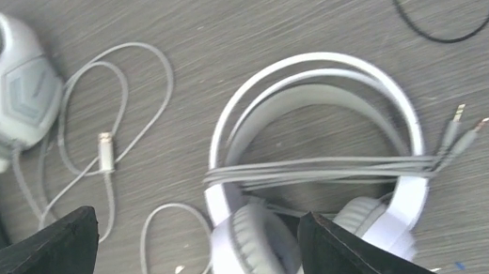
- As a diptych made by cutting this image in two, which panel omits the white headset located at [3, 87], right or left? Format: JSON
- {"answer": "right"}
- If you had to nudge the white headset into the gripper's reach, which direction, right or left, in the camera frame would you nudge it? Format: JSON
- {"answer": "right"}
